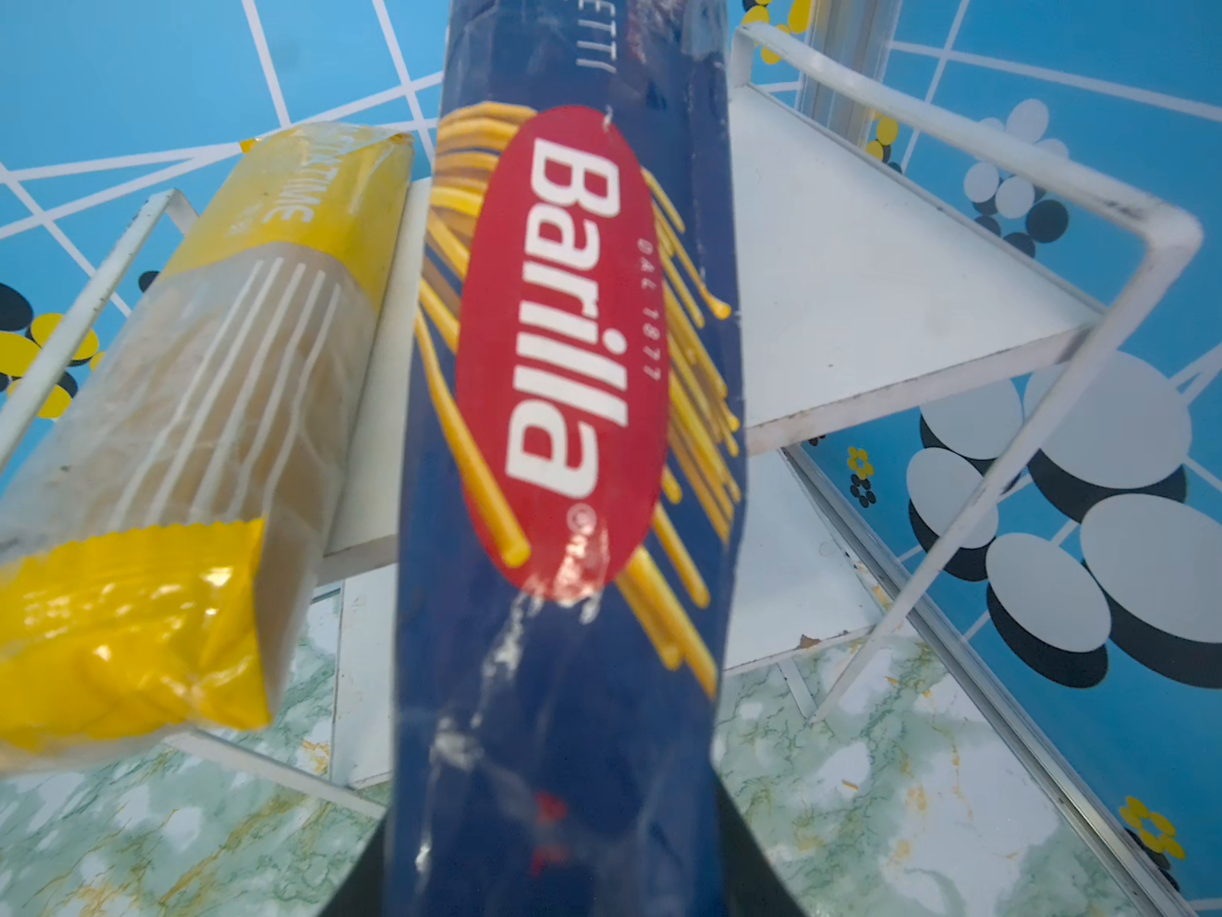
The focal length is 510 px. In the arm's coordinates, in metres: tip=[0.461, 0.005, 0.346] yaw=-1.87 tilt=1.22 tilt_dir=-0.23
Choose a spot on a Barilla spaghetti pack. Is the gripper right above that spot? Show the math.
Barilla spaghetti pack: at (573, 469)
Going straight down, the gripper lands at: (545, 738)
Offset right in the image: about 0.013 m
Offset up in the image: about 0.012 m
Image right, in the arm's axes = (cos(yaw), sin(yaw)) = (cos(-1.87), sin(-1.87)) = (-0.295, -0.956)
Image up, in the arm's axes = (-sin(yaw), cos(yaw)) = (0.956, -0.295)
Move = offset right * image right + offset up * image up = 0.013 * (-0.295, -0.956) + 0.012 * (0.956, -0.295) = (0.008, -0.016) m
Goal = tip + move = (0.461, 0.005) + (0.008, -0.016) = (0.469, -0.011) m
Length of the move = sqrt(0.008^2 + (-0.016)^2) = 0.018 m
Lined up (within 0.02 m)? 0.018 < 0.02, so yes
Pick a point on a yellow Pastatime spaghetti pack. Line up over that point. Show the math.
Yellow Pastatime spaghetti pack: at (114, 628)
Going straight down, the gripper lands at: (545, 738)
Offset right in the image: about -0.061 m
Offset up in the image: about 0.007 m
Image right, in the arm's axes = (cos(yaw), sin(yaw)) = (cos(-1.87), sin(-1.87)) = (-0.295, -0.956)
Image up, in the arm's axes = (-sin(yaw), cos(yaw)) = (0.956, -0.295)
Move = offset right * image right + offset up * image up = -0.061 * (-0.295, -0.956) + 0.007 * (0.956, -0.295) = (0.025, 0.056) m
Goal = tip + move = (0.461, 0.005) + (0.025, 0.056) = (0.486, 0.061) m
Length of the move = sqrt(0.025^2 + 0.056^2) = 0.061 m
Already lined up (within 0.02 m)? 0.061 >= 0.02, so no
